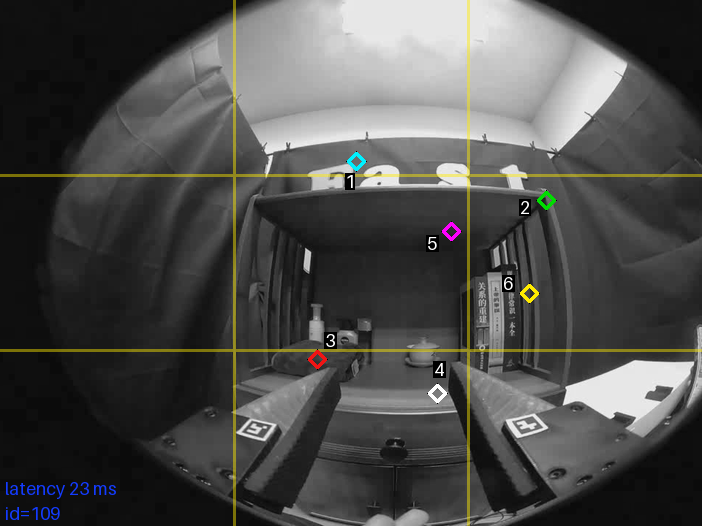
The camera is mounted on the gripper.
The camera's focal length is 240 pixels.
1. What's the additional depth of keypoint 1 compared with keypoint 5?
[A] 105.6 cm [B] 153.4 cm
A
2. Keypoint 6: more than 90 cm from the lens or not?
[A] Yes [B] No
B
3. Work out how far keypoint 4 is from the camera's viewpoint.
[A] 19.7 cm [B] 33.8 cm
B
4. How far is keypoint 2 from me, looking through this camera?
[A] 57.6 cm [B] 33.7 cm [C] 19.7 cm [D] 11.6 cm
B
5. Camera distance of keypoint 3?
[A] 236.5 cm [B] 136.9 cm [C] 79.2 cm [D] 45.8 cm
D
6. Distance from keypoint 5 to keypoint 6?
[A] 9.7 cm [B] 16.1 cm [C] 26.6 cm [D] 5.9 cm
C
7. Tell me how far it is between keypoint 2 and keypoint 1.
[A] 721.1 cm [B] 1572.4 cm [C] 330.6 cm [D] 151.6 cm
D
